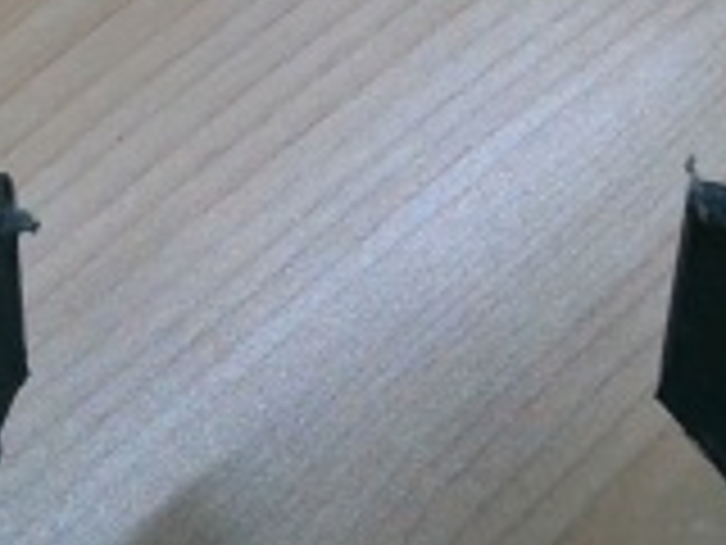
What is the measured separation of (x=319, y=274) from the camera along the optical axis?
0.451ft

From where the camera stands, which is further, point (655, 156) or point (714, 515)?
point (655, 156)

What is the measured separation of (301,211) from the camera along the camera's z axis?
143mm

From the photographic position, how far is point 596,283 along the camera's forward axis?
0.136 meters

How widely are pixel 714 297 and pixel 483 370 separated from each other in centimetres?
4.2

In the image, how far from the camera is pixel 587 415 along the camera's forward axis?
0.127 metres

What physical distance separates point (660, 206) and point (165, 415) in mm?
73

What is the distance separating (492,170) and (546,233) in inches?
0.50

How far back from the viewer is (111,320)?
135mm

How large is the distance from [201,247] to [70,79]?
0.041m

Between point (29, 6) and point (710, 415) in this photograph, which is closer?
point (710, 415)

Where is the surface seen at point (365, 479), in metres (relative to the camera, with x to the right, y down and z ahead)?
(0.000, 0.025, 0.124)

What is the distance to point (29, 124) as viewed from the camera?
152 mm

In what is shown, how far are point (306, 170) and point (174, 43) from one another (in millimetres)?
35

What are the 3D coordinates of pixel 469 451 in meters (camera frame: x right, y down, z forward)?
(0.013, 0.022, 0.125)

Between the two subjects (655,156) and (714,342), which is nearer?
(714,342)

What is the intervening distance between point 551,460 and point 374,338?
0.087ft

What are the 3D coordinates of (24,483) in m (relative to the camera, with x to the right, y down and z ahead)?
(-0.043, 0.027, 0.124)

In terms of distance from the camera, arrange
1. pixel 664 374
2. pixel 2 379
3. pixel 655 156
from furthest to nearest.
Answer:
pixel 655 156 → pixel 664 374 → pixel 2 379

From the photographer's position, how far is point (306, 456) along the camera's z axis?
0.125 metres

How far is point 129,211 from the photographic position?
14.4cm

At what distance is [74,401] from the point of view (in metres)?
0.129

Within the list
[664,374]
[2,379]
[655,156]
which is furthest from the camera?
[655,156]
